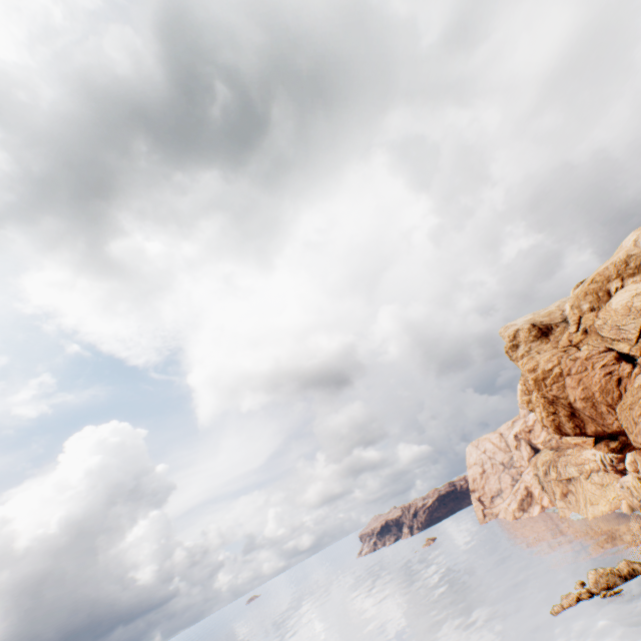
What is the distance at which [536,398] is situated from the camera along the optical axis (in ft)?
180

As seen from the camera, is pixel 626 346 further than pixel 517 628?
No

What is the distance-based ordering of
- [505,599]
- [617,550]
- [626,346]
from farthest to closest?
[505,599], [617,550], [626,346]

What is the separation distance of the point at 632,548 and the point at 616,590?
1387 centimetres

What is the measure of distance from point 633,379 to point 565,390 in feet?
28.5

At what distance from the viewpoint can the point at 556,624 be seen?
5103 centimetres

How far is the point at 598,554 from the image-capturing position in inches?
2516

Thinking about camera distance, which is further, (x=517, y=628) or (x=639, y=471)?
(x=639, y=471)

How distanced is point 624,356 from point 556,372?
28.1ft

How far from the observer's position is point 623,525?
69.7 m

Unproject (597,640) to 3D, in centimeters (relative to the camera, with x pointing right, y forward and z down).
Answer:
(3775, 4369, 4362)

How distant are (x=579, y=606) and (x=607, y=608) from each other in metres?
5.08

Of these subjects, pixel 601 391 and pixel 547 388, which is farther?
pixel 547 388

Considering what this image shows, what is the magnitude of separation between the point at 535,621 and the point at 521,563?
2808 cm

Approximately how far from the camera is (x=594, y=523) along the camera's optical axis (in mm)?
78062

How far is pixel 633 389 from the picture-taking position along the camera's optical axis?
22453 millimetres

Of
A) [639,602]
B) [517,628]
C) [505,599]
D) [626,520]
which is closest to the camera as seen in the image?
[639,602]

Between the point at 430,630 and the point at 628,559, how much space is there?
4220 centimetres

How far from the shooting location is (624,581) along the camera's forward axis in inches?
2045

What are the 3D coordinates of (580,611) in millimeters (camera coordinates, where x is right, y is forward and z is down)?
(41332, 50969, 46270)

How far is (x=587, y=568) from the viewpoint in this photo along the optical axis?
6138 cm

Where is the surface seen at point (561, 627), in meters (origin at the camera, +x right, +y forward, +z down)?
(37.41, 49.78, 47.68)

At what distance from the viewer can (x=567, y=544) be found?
75.0 m
